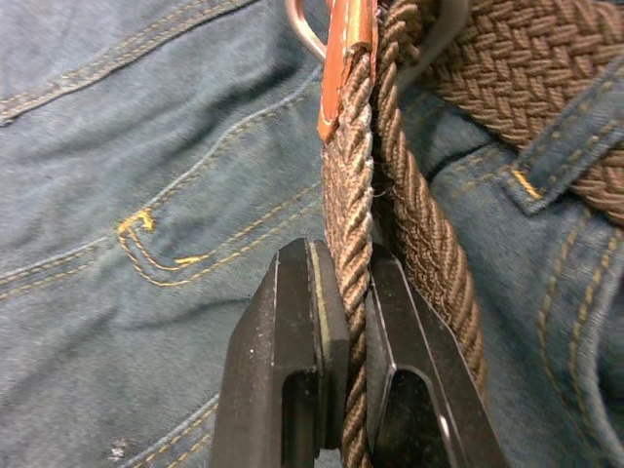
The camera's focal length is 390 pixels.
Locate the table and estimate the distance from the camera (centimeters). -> I can't tell, because I don't see any table.
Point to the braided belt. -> (x=352, y=204)
